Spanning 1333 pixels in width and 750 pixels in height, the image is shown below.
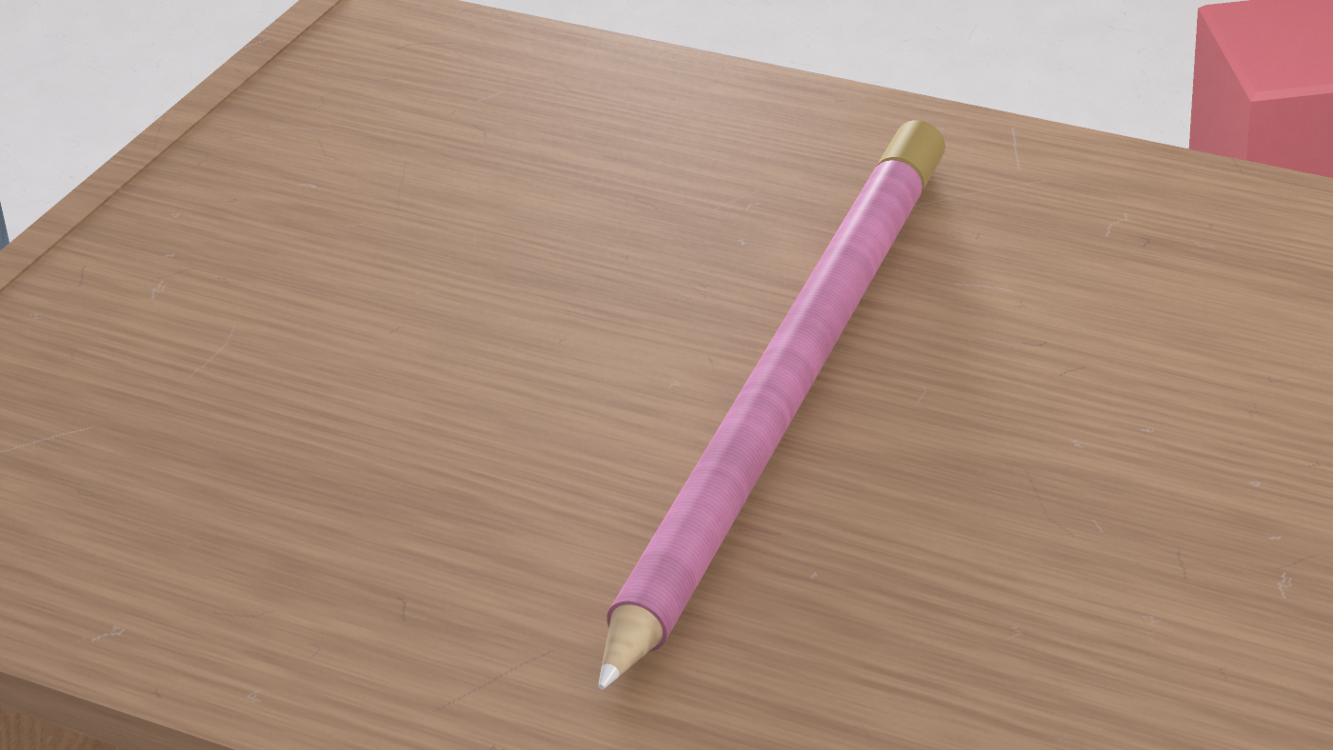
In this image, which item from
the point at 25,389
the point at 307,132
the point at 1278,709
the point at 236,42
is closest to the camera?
the point at 1278,709

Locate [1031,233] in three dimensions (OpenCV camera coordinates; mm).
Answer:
(54, -21, 422)

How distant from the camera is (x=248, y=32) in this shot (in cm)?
339.8

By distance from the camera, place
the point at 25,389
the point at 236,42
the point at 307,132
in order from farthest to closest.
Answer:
the point at 236,42 → the point at 307,132 → the point at 25,389

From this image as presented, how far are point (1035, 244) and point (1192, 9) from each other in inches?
117.55

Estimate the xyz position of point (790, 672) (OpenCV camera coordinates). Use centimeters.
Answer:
(1.5, 3.6, 34.7)

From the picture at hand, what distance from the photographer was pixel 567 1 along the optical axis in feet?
11.217

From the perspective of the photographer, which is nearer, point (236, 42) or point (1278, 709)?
point (1278, 709)

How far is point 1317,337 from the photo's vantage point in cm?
39.7

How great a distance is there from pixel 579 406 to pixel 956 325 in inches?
2.17

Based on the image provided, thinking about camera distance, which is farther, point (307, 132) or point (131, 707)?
point (307, 132)

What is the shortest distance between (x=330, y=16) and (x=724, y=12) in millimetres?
2916

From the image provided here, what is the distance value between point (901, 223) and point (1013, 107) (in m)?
2.787

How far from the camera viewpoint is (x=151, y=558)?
1.218 ft

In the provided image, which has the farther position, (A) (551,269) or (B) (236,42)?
(B) (236,42)

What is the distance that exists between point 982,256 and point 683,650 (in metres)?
0.094

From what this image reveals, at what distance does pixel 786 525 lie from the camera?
370 mm

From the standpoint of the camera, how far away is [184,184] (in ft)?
1.461

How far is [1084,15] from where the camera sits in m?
3.326

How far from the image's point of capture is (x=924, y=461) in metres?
0.379

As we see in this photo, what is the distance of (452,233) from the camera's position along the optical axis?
1.410ft

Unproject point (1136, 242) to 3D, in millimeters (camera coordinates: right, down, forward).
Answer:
(68, -19, 418)

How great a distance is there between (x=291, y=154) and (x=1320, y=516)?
174 millimetres
